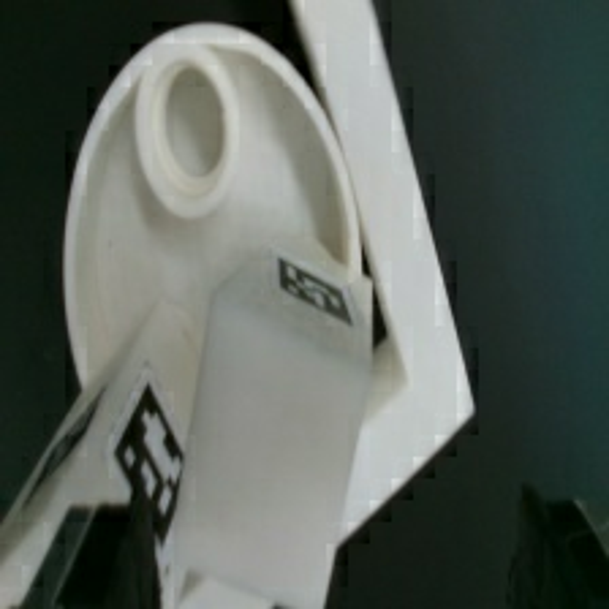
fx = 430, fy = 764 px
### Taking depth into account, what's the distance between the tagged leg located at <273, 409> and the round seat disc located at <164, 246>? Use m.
Best guess: 0.093 metres.

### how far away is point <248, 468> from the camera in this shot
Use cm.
9.0 centimetres.

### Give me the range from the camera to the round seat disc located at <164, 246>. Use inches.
I'd estimate 6.5 inches.

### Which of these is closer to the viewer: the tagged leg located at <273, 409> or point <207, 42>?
That's the tagged leg located at <273, 409>.

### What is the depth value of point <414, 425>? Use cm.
I'd estimate 16.3 centimetres.

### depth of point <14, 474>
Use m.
Close to 0.182 metres.

